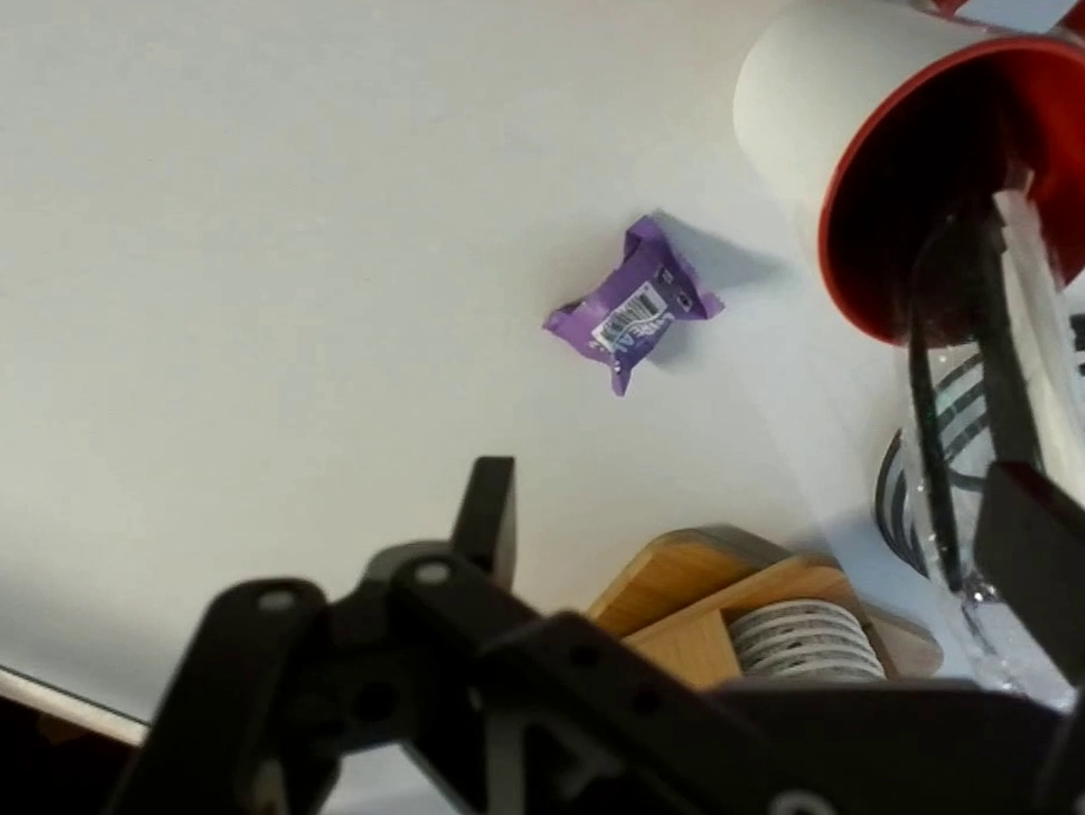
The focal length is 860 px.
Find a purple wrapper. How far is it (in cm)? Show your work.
Position in the image: (654, 295)
Endpoints: (588, 357), (685, 260)
Size in pixels = √((685 − 588)² + (357 − 260)²) = 137 px
Real size ≈ 5.5 cm
Depth = focal length × real size ÷ size in pixels = 860 × 5.5 ÷ 137 = 34.5 cm
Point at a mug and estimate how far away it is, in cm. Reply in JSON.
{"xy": [858, 136], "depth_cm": 22.3}
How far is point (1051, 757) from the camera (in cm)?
7.6
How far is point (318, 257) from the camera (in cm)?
32.9
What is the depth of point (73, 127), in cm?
29.0
